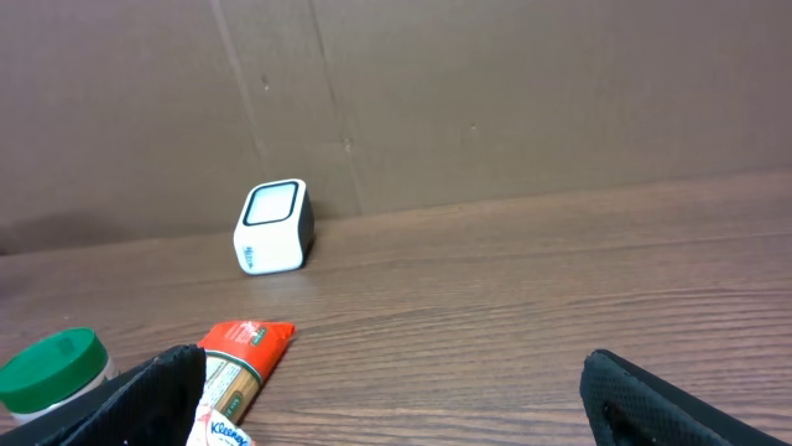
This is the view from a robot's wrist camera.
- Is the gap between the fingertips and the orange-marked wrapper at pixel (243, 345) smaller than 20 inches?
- yes
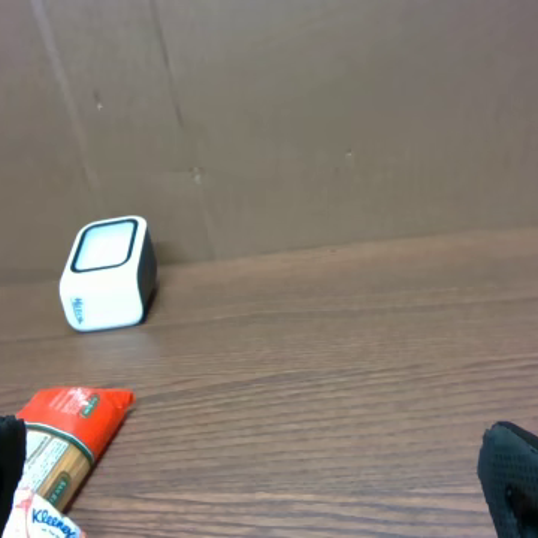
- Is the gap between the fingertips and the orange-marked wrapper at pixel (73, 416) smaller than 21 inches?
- yes
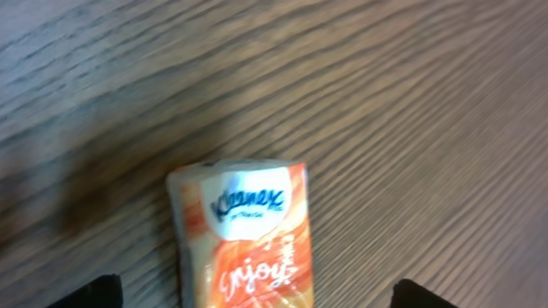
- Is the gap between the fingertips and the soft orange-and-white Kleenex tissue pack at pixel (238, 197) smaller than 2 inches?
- yes
